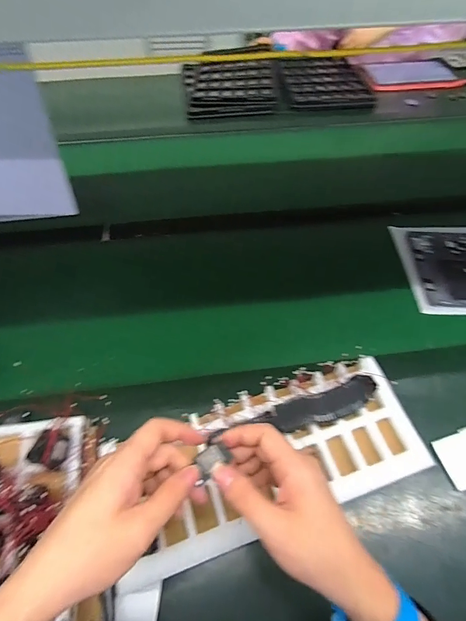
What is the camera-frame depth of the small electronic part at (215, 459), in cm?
29.6
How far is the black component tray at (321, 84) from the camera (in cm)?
103.6
